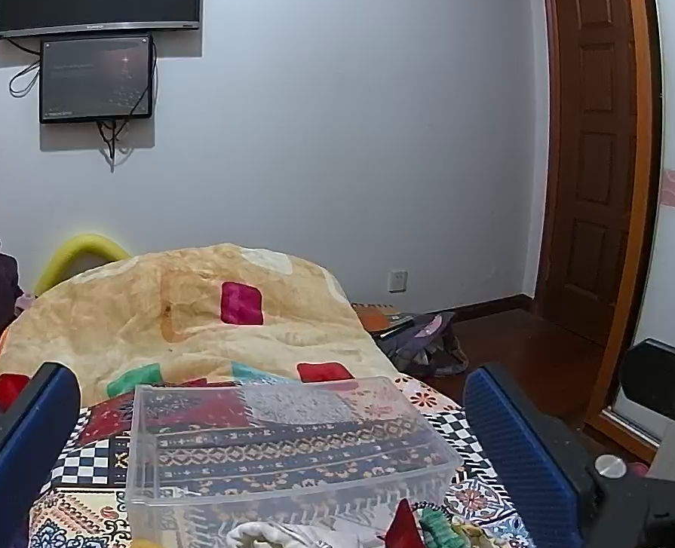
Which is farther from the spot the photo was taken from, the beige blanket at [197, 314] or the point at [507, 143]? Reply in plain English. The point at [507, 143].
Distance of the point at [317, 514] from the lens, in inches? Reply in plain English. It's roughly 12.2 inches from the lens.
